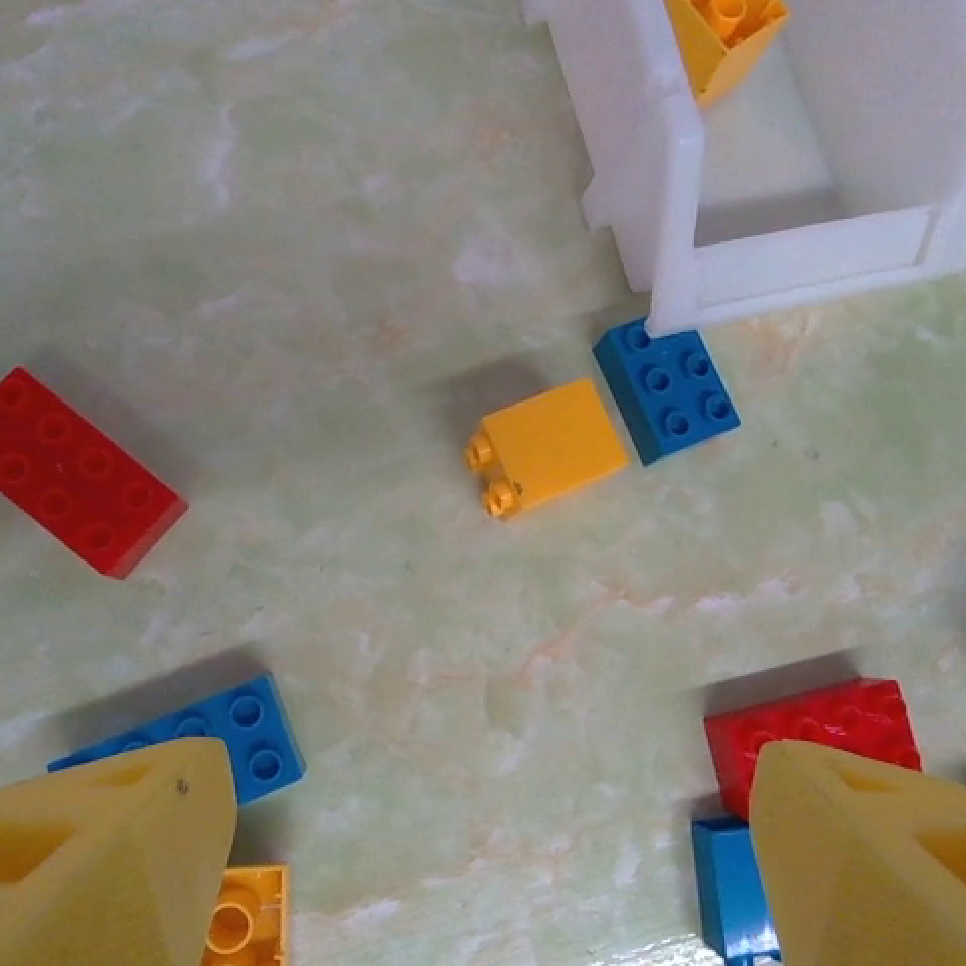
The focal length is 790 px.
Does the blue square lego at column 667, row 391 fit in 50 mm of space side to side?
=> Yep
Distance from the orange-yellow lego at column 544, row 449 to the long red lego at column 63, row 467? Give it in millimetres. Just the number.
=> 145
